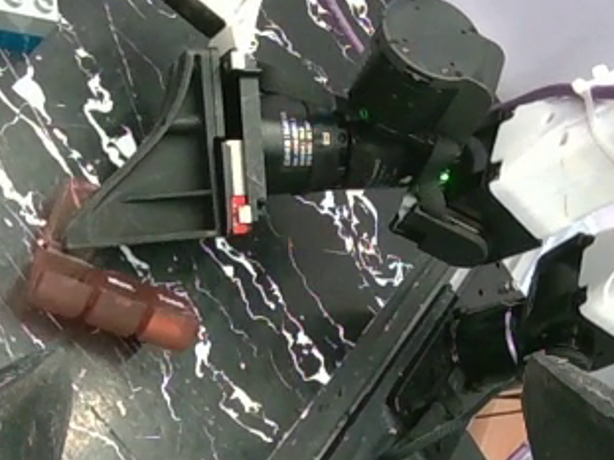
- What's nearer the camera in this picture, the surface at (545, 411) or the surface at (437, 153)?
- The surface at (545, 411).
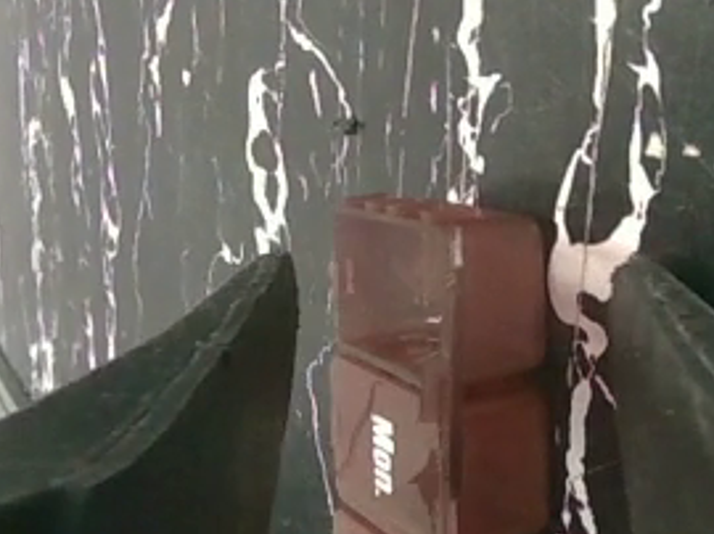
- What's nearer the camera in this picture, the surface at (146, 91) or the surface at (535, 99)?
- The surface at (535, 99).
